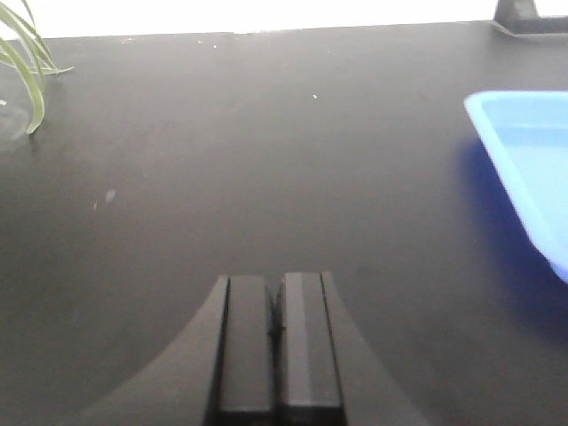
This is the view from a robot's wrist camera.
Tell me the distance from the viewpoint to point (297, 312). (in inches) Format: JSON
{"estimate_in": 3.8}

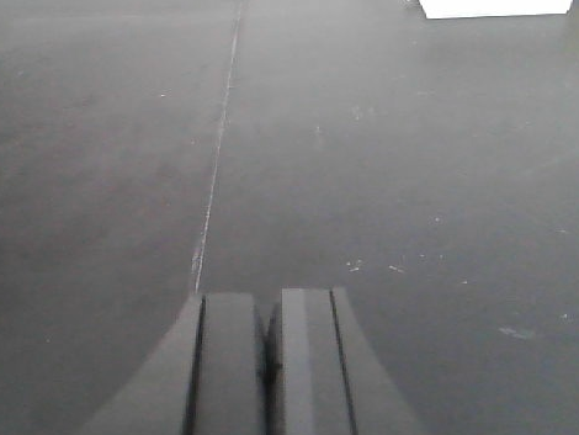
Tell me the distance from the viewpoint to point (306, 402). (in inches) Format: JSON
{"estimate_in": 3.4}

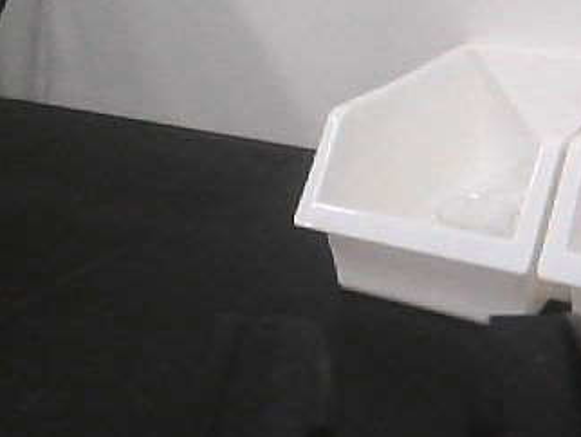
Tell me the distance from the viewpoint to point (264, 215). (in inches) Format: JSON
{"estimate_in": 27.4}

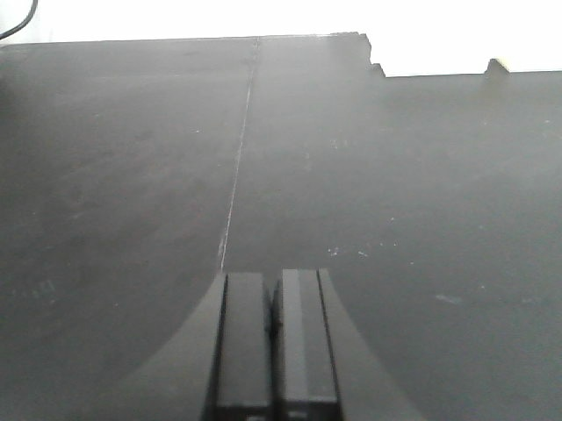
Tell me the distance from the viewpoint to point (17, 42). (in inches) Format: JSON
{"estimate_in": 30.0}

